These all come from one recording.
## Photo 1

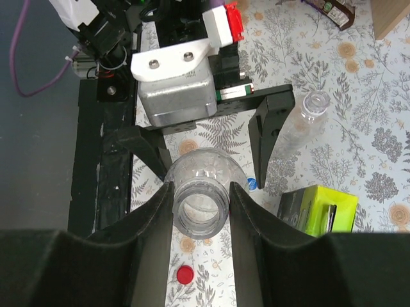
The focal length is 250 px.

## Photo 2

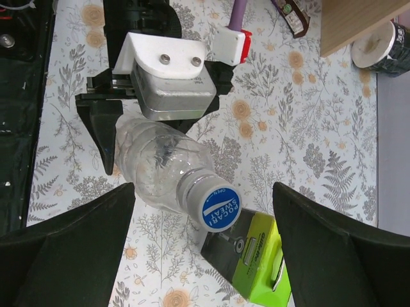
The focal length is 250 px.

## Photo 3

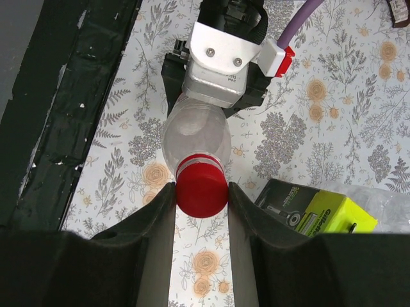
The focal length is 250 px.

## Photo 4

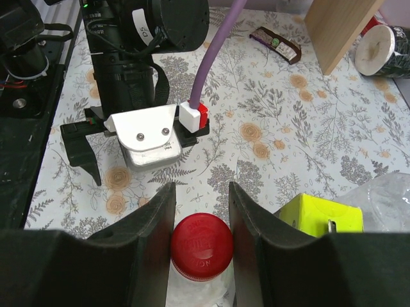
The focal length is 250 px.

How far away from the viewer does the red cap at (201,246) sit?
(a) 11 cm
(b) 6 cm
a
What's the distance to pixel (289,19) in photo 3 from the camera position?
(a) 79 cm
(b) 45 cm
b
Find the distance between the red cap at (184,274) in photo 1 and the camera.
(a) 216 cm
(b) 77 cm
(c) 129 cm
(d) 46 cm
d
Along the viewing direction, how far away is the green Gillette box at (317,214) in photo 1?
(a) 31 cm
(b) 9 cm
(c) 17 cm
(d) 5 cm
a
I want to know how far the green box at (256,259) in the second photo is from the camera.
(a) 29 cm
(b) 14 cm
a
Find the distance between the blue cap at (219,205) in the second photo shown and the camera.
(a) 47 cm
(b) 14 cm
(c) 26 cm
b
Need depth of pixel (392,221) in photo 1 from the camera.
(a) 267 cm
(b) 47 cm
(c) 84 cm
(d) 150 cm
b
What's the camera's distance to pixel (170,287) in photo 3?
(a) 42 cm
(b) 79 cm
a
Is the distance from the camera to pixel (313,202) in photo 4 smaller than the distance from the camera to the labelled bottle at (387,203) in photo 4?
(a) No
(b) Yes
b
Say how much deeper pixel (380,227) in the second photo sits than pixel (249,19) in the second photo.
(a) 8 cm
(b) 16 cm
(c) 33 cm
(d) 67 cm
a
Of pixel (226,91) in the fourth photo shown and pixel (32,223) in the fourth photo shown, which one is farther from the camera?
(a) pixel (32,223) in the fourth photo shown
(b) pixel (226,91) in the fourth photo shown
b
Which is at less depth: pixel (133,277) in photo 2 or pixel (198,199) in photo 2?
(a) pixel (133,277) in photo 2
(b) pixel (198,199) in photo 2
b
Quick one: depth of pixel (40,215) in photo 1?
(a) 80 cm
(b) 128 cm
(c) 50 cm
c
